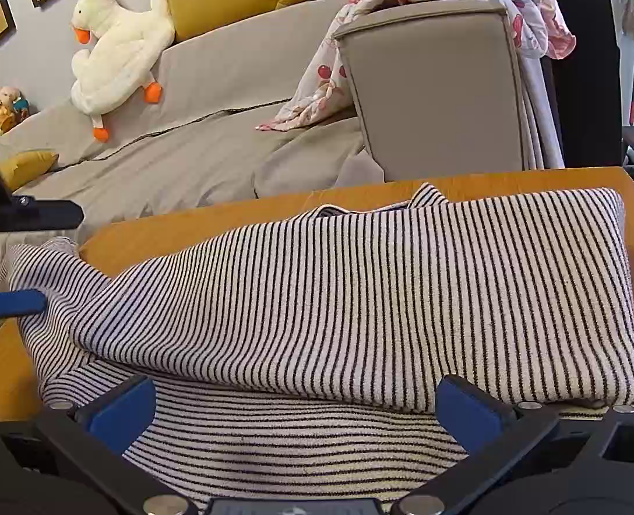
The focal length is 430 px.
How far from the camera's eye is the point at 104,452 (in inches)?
2.57

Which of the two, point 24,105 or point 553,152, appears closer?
point 553,152

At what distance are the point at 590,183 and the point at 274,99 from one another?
102.5 centimetres

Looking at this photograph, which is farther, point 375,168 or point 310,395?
point 375,168

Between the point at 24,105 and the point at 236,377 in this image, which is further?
the point at 24,105

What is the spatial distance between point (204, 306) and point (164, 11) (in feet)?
4.749

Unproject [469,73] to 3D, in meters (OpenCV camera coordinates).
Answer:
(0.198, -0.237, 0.502)

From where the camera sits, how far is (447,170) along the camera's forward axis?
584 millimetres

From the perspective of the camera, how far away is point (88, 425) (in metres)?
0.081

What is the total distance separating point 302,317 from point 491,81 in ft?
1.525

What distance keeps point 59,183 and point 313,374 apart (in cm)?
130.7

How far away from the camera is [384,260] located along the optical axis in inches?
7.62

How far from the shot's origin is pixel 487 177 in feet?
1.024

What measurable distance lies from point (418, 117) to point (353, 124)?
17.0 centimetres

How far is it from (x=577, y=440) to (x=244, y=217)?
320mm

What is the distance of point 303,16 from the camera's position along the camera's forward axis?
41.46 inches

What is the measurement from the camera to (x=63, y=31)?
56.87 inches

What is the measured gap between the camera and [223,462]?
0.152m

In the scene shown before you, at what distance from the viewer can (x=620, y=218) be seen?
17.0 cm

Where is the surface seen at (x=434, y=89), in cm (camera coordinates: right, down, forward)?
(15.5, -22.1, 52.8)

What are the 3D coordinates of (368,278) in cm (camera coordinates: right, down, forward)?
(2.2, 0.9, 18.9)

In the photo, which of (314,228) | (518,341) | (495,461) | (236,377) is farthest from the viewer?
(314,228)

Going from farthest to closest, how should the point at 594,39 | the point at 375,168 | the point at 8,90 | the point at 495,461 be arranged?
the point at 8,90 → the point at 594,39 → the point at 375,168 → the point at 495,461
